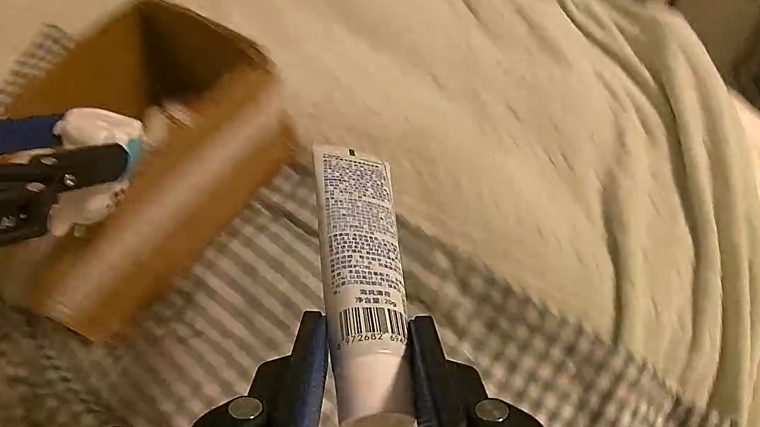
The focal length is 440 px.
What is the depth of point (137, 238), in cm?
31.9
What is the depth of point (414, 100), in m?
0.501
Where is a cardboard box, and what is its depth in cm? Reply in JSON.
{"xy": [91, 280], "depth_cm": 29.1}
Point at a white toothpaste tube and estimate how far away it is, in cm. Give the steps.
Location: (361, 267)
Endpoints: (324, 292), (403, 286)
Size in the image = sqrt((403 - 324)^2 + (292 - 286)^2) = 79 px
True size: about 2.4 cm
Distance = focal length * true size / size in the image = 440 * 2.4 / 79 = 13.4 cm
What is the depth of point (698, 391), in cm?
31.0
